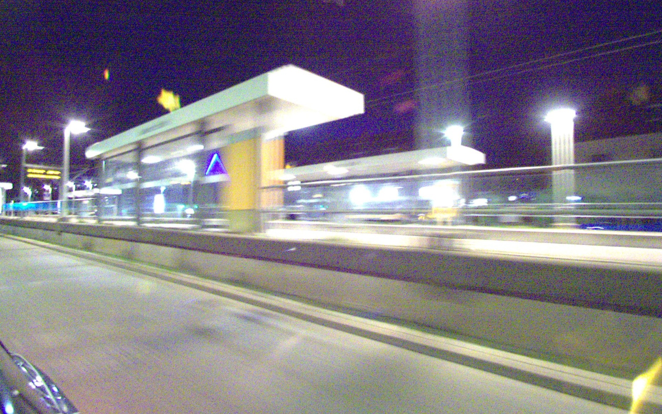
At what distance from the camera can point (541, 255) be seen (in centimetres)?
353

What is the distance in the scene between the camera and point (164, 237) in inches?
345

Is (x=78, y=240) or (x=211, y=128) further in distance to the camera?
(x=78, y=240)

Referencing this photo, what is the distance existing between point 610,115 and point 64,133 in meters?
31.2

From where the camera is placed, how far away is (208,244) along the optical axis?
7420mm

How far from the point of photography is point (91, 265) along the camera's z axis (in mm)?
9687

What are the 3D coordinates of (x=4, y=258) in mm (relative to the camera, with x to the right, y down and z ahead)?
(-9990, 1528, 11152)

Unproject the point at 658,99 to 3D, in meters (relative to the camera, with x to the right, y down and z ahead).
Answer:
(19.78, -6.32, 21.86)

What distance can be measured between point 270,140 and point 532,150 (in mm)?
48155

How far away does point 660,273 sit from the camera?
289 centimetres

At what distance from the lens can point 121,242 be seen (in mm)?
10841

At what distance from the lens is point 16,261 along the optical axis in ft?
34.5

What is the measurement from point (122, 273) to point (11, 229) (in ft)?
55.1

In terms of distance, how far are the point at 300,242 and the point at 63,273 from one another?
6.23 m

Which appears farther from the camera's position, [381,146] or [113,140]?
[381,146]

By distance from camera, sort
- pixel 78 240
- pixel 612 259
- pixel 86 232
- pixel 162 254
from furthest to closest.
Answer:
pixel 78 240, pixel 86 232, pixel 162 254, pixel 612 259

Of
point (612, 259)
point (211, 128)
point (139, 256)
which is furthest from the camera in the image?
point (139, 256)

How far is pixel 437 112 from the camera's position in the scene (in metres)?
4.37

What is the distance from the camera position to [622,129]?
73.4 feet

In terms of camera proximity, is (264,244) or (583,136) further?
(583,136)

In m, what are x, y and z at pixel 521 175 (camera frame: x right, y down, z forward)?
(24.92, -4.02, 47.48)

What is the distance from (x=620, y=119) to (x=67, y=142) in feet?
102

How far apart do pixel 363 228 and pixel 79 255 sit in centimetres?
1030
